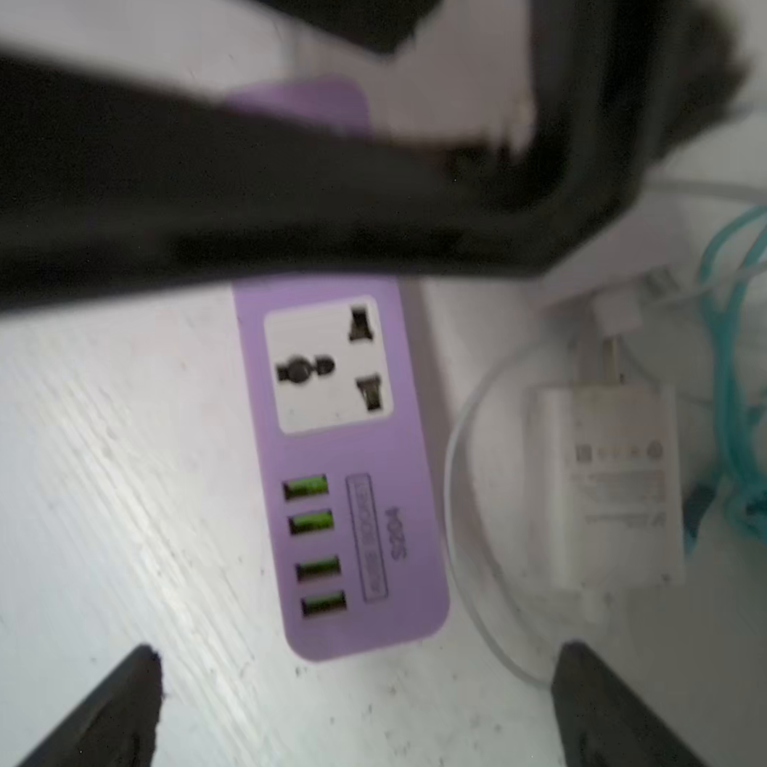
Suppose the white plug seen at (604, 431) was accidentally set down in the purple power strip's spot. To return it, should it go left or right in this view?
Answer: right
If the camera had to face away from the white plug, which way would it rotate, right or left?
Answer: left
